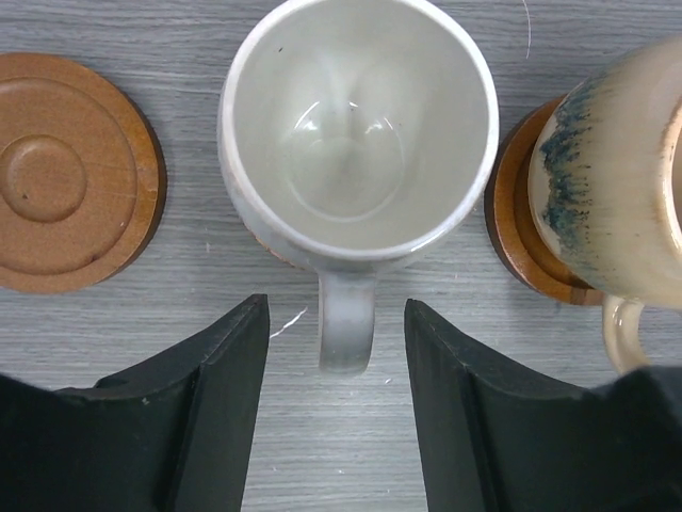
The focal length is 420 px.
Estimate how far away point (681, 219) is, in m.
0.119
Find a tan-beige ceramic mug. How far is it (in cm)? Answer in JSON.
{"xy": [604, 180], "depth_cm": 13.3}
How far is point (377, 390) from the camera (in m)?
0.222
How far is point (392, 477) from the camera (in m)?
0.228
